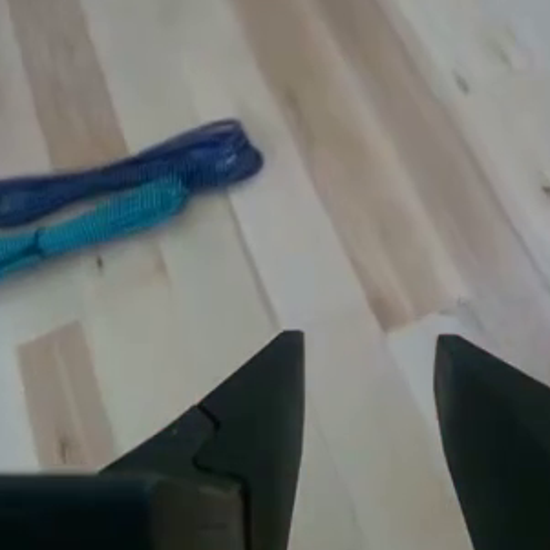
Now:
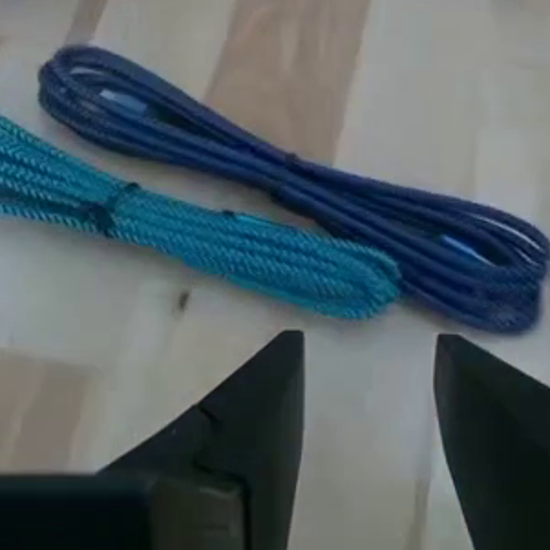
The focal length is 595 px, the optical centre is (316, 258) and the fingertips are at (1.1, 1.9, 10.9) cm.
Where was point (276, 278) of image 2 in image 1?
[129, 219]
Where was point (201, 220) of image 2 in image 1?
[81, 221]
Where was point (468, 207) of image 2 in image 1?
[197, 130]
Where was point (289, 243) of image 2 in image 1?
[125, 200]
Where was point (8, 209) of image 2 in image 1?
out of view
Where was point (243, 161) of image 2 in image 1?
[85, 184]
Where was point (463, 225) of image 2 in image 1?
[197, 141]
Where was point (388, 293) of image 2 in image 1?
[180, 192]
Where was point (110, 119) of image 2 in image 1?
[14, 207]
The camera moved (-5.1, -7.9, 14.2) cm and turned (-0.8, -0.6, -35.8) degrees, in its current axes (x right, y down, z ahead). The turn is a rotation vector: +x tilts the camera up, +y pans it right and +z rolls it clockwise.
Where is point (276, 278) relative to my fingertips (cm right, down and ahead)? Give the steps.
Same point in image 1: (129, 219)
Lens distortion: small
Corrected for the turn = (129, 219) rotated by (0.8, 0.6, 35.8) degrees = (196, 111)
Shift in y = 111 - 278 = -167 px
Pixels from centre = 111 - 258 = -147 px
Depth = (focal length × move down - pixels from centre × move ahead) / shift = (595 × (-7.9) - (-147) × 14.2) / (-167) = (-4700.5 - (-2087.4)) / (-167) = -2613.1 / (-167) = 15.6 cm
Right of the camera = (x - centre x) × depth / focal length = (276 - 316) × 15.6 / 595 = -1.0 cm
Down from the camera = (y - centre y) × depth / focal length = (278 - 258) × 15.6 / 595 = 0.5 cm
From the fingertips = (right, down, depth) - fingertips = (-1.0, 0.5, 15.6) - (1.1, 1.9, 10.9) = (-2.1, -1.4, 4.7) cm
Between the fingers? no
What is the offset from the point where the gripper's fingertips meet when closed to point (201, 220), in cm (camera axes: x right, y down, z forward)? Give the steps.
Same point in image 1: (81, 221)
Lens distortion: small
Corrected for the turn = (81, 221) rotated by (0.8, 0.6, 35.8) degrees = (156, 85)
Shift in y = 85 - 220 = -135 px
Pixels from centre = 85 - 258 = -173 px
Depth = (focal length × move down - pixels from centre × move ahead) / shift = (595 × (-7.9) - (-173) × 14.2) / (-135) = (-4700.5 - (-2456.6)) / (-135) = -2243.9 / (-135) = 16.6 cm
Right of the camera = (x - centre x) × depth / focal length = (201 - 316) × 16.6 / 595 = -3.2 cm
Down from the camera = (y - centre y) × depth / focal length = (220 - 258) × 16.6 / 595 = -1.1 cm
From the fingertips = (right, down, depth) - fingertips = (-3.2, -1.1, 16.6) - (1.1, 1.9, 10.9) = (-4.3, -3.0, 5.7) cm
Between the fingers? no
